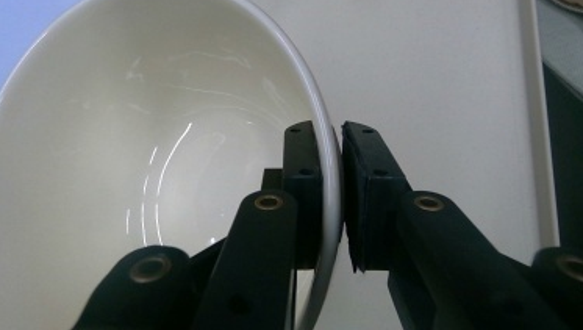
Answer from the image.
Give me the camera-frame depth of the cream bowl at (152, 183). 0.153 meters
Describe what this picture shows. A black two-fingered gripper is positioned around the rim of a shiny cream bowl, with a pale tray-like surface to the right.
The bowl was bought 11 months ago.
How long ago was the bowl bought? The bowl was bought 11 months ago.
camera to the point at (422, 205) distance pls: 0.073 meters
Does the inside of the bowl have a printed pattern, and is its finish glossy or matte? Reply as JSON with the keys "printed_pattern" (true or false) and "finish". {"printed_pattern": false, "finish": "glossy"}
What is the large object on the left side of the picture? It is a bowl.
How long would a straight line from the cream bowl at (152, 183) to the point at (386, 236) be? 0.112 meters
